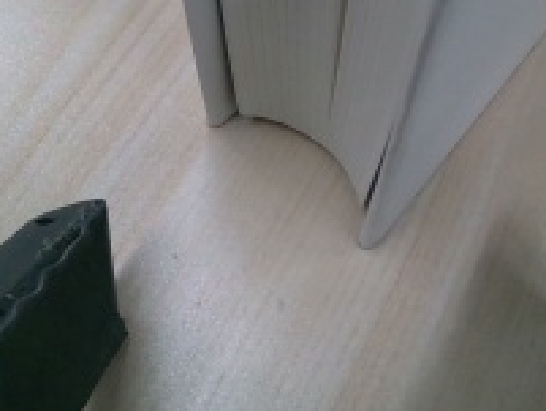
From where the camera sits, does the book seen at (x=362, y=34) lie nearer than the point at (x=82, y=197)? Answer yes or no.
yes
depth from camera for the point at (x=253, y=210)
Round it. Tell me briefly.
About 12 centimeters from the camera.
Between the point at (x=313, y=347) and the point at (x=153, y=191), what's the distance? Round it. Tell me briefly.
Around 4 centimeters, point to point.
Would the point at (x=313, y=347) be more than 18 centimeters from the camera in this shot? Answer yes or no.
no
Camera distance of the point at (x=292, y=50)? Round it. Tell me briefly.
The point at (x=292, y=50) sits about 10 centimeters away.
please estimate depth for the point at (x=397, y=341)
Round it. Tell me briefly.
It's about 10 centimeters away.
